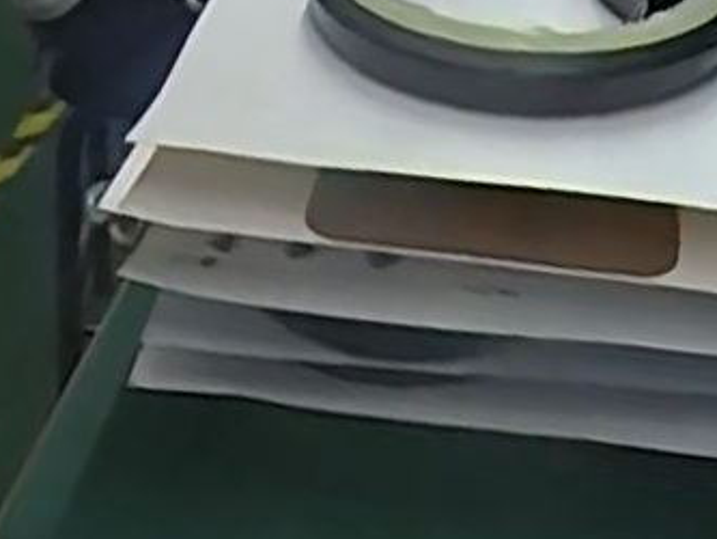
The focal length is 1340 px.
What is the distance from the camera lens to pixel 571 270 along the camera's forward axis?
360 millimetres

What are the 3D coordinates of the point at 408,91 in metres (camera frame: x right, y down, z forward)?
(0.014, -0.050, 0.388)

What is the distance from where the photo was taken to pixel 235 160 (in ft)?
1.238

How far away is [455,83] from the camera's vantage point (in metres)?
0.375

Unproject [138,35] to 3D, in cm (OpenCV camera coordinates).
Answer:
(-17.6, -18.7, 110.6)

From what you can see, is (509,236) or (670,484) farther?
(670,484)

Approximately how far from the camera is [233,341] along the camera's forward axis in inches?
16.52

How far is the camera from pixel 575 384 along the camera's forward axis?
15.90 inches

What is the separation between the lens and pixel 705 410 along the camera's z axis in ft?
1.324

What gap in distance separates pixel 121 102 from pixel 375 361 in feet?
2.747

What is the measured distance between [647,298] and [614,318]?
1.1 cm

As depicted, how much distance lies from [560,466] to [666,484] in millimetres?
34

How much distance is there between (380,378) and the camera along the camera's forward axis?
1.376 feet

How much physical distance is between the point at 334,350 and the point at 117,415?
81 millimetres

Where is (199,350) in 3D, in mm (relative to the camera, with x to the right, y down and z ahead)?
(-50, 26, 422)

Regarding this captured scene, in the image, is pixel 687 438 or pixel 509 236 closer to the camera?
pixel 509 236

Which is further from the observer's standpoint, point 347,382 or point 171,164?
point 347,382

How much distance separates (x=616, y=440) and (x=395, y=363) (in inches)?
2.95

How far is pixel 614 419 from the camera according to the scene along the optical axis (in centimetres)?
41.1

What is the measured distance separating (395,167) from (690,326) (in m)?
0.093

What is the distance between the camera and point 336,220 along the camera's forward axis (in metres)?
0.365
